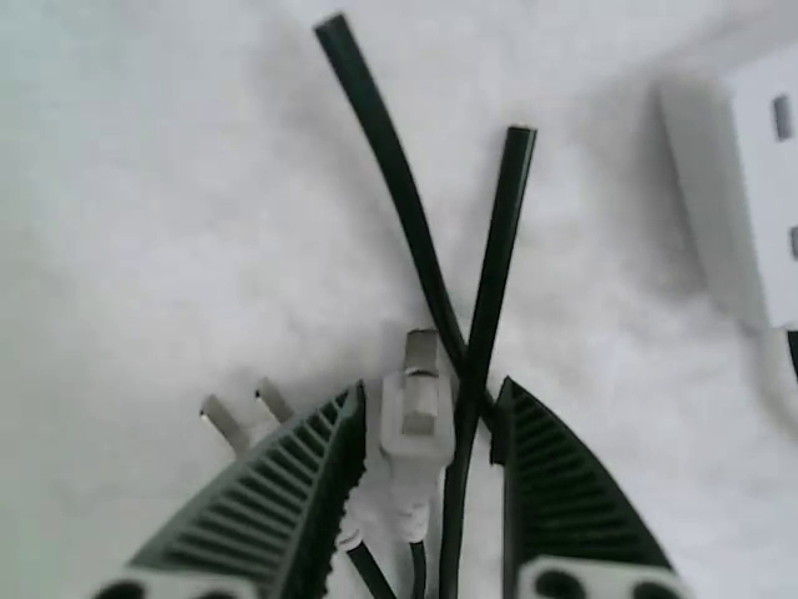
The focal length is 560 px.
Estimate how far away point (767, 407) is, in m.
0.135
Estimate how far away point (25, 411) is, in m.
0.125
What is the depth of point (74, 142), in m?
0.100
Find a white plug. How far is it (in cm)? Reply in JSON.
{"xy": [730, 94], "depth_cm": 8.1}
